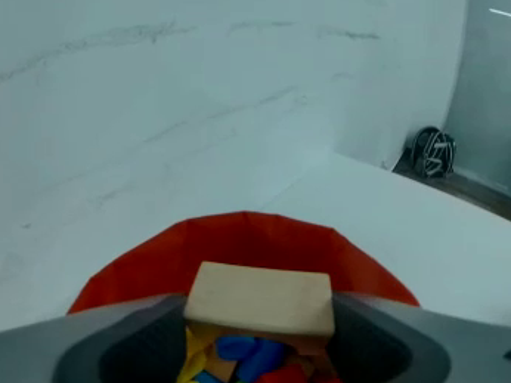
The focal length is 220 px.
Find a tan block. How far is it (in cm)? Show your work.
Position in the image: (257, 296)
Endpoints: (257, 335), (264, 267)
Apparent span = √((264 − 257)² + (335 − 267)²) = 68 px
Real span ≈ 2.8 cm
Distance from the camera = focal length × real span ÷ apparent span = 220 × 2.8 ÷ 68 = 9.1 cm
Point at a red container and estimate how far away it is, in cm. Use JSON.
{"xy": [241, 240], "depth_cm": 13.8}
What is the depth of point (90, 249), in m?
0.186
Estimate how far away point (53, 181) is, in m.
0.141
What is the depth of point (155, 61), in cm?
16.6
